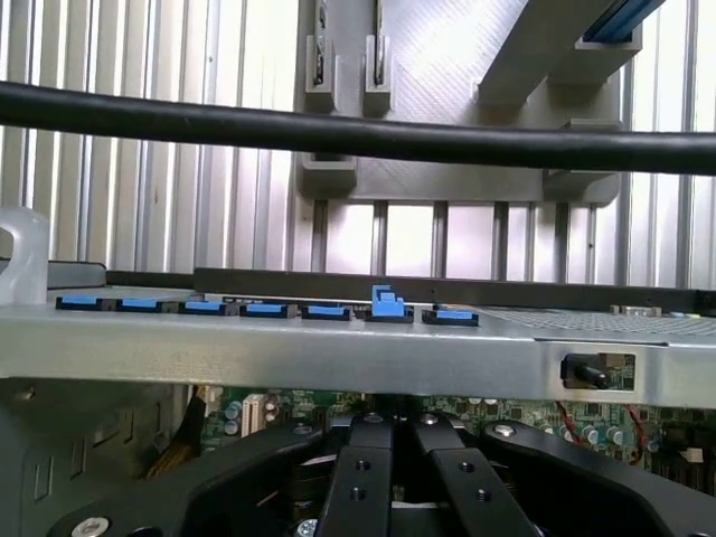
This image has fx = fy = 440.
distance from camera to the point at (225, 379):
11.7 cm
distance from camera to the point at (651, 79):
28.8 cm
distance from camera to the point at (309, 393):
26.9 cm
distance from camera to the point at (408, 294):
27.2 cm
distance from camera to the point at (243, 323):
12.3 cm
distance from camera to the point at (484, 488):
8.1 cm
